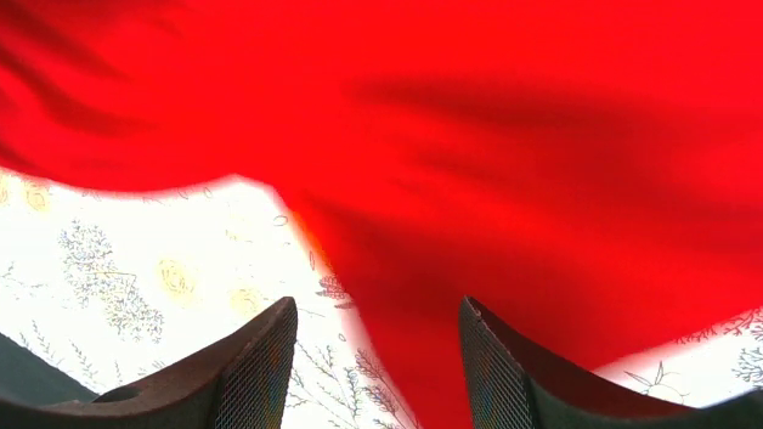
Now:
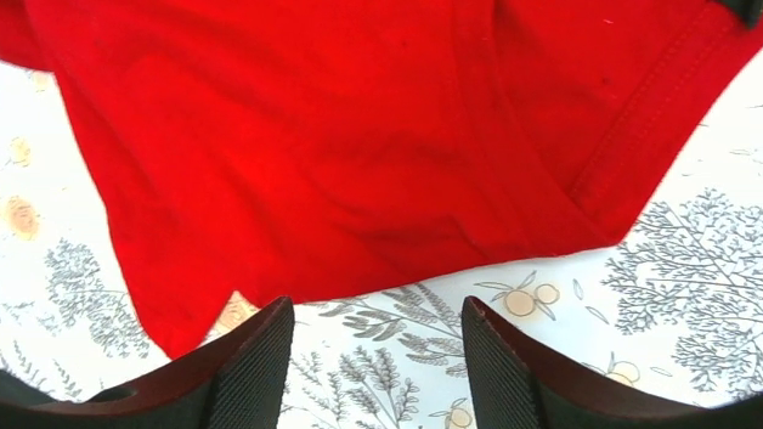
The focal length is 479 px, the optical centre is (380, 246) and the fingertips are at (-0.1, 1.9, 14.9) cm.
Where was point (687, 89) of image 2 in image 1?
out of view
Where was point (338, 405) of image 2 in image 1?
[354, 401]
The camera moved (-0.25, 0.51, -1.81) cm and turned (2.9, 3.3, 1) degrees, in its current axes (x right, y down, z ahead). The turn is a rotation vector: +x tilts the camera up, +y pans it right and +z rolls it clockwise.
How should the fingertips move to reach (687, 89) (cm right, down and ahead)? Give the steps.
In image 1: out of view, so can't triangulate
Estimated depth ≈ 14.9 cm
Right of the camera ≈ 9.7 cm
Down from the camera ≈ -4.9 cm
From the fingertips = (right, down, depth) - fingertips = (9.7, -4.9, 14.9) - (-0.1, 1.9, 14.9) = (9.8, -6.8, 0.0) cm
If I closed now, would that point be between the fingertips? no
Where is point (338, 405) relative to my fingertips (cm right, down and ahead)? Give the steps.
In image 1: (354, 401)
Lens distortion: small
Corrected for the turn = (354, 401) rotated by (-2.9, -3.3, -1) degrees = (328, 430)
Disparity in y = 430 - 405 = 25 px
Pixels from centre = 430 - 246 = 184 px
Depth = (focal length · move down - pixels from centre · move ahead) / disparity = (479 · 0.51 - 184 · (-1.81)) / 25 = (244.29 - (-333.04)) / 25 = 577.33 / 25 = 23.1 cm
Right of the camera = (x - centre x) · depth / focal length = (338 - 380) · 23.1 / 479 = -2.0 cm
Down from the camera = (y - centre y) · depth / focal length = (405 - 246) · 23.1 / 479 = 7.7 cm
From the fingertips = (right, down, depth) - fingertips = (-2.0, 7.7, 23.1) - (-0.1, 1.9, 14.9) = (-1.9, 5.8, 8.2) cm
If I closed now, would that point be between the fingertips? no
